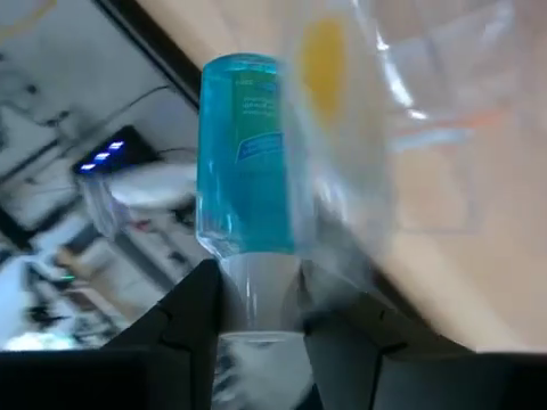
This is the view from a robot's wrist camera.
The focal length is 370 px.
Homework: given the wrist camera view, must the robot's hand move up or down to point directly at the short blue tube at (250, 160)?
Up
How far does the short blue tube at (250, 160) sit to either side of the jaws?
0.3 centimetres to the left
